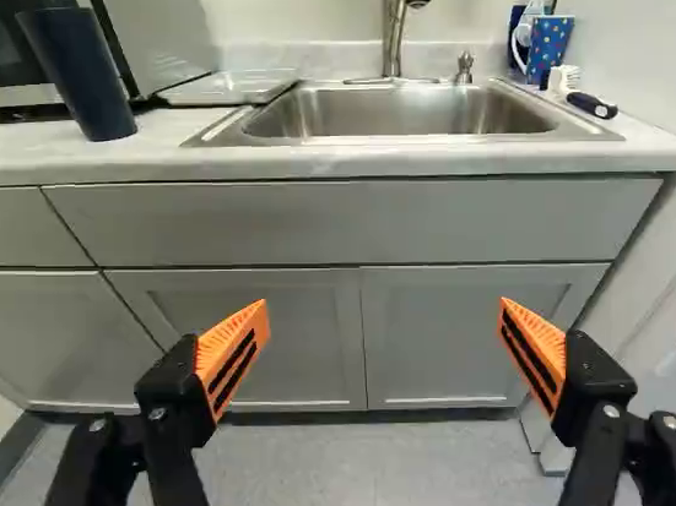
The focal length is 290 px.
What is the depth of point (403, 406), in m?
0.808
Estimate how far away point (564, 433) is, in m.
0.116
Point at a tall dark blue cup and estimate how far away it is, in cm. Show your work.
Position in the image: (65, 37)
Edge pixels: (55, 84), (109, 56)
Apparent span = √((109 - 55)² + (84 - 56)²) = 61 px
True span ≈ 7.9 cm
Depth = focal length · true span / apparent span = 290 · 7.9 / 61 = 37.6 cm
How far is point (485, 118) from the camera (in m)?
0.753
